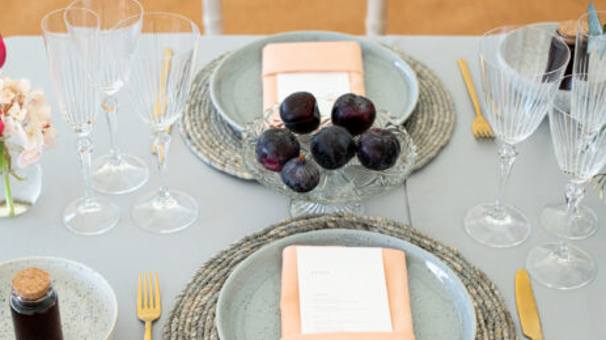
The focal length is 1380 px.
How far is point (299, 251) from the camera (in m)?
1.484
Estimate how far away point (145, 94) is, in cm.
148.0
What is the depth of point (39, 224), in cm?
157.6
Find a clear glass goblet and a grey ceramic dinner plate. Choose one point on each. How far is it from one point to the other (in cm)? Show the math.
Clear glass goblet: pixel (77, 105), depth ~ 148.4 cm
Grey ceramic dinner plate: pixel (263, 323), depth ~ 145.1 cm
Difference in the image plane ~ 30.8 cm
Depth difference = 148.4 - 145.1 = 3.3 cm
Straight-line distance = sqrt(difference in the image plane**2 + depth difference**2) = sqrt(30.8**2 + 3.3**2) = 31.0 cm
